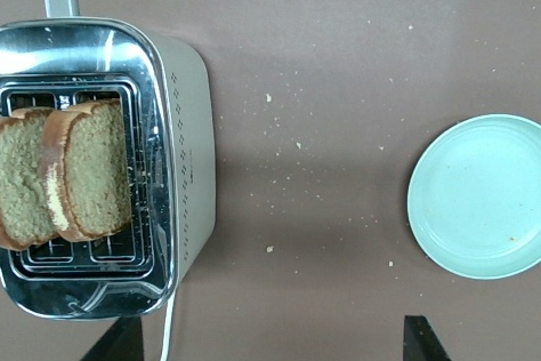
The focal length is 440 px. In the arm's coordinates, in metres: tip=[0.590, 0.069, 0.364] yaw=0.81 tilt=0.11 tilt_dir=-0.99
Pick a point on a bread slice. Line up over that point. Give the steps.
Bread slice: at (3, 165)
Spot straight below the gripper: (301, 150)
Offset right in the image ≈ -0.206 m
Offset up in the image ≈ 0.031 m (as if seen from straight overhead; perspective puts the point's pixel below the landing spot)
Image right, in the arm's axes = (cos(yaw), sin(yaw)) = (cos(0.81), sin(0.81)) = (0.689, 0.724)
Image up, in the arm's axes = (-sin(yaw), cos(yaw)) = (-0.724, 0.689)
Move = offset right × image right + offset up × image up = -0.206 × (0.689, 0.724) + 0.031 × (-0.724, 0.689) = (-0.164, -0.128) m
Goal = tip + move = (0.590, 0.069) + (-0.164, -0.128) = (0.426, -0.059) m
Distance to move = √((-0.164)² + (-0.128)²) = 0.208 m
Already lined up (within 0.02 m)? 0.208 ≥ 0.02, so no
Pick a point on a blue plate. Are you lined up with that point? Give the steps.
Blue plate: at (493, 190)
Spot straight below the gripper: (301, 150)
Offset right in the image ≈ 0.229 m
Offset up in the image ≈ -0.050 m
Image right, in the arm's axes = (cos(yaw), sin(yaw)) = (cos(0.81), sin(0.81)) = (0.689, 0.724)
Image up, in the arm's axes = (-sin(yaw), cos(yaw)) = (-0.724, 0.689)
Move = offset right × image right + offset up × image up = 0.229 × (0.689, 0.724) + (-0.050) × (-0.724, 0.689) = (0.194, 0.131) m
Goal = tip + move = (0.590, 0.069) + (0.194, 0.131) = (0.784, 0.200) m
Distance to move = √(0.194² + 0.131²) = 0.234 m
Lined up (within 0.02 m)? 0.234 ≥ 0.02, so no
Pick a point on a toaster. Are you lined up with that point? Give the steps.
Toaster: at (62, 61)
Spot straight below the gripper: (301, 150)
Offset right in the image ≈ -0.176 m
Offset up in the image ≈ 0.103 m
Image right, in the arm's axes = (cos(yaw), sin(yaw)) = (cos(0.81), sin(0.81)) = (0.689, 0.724)
Image up, in the arm's axes = (-sin(yaw), cos(yaw)) = (-0.724, 0.689)
Move = offset right × image right + offset up × image up = -0.176 × (0.689, 0.724) + 0.103 × (-0.724, 0.689) = (-0.196, -0.056) m
Goal = tip + move = (0.590, 0.069) + (-0.196, -0.056) = (0.394, 0.013) m
Distance to move = √((-0.196)² + (-0.056)²) = 0.204 m
Lined up (within 0.02 m)? 0.204 ≥ 0.02, so no
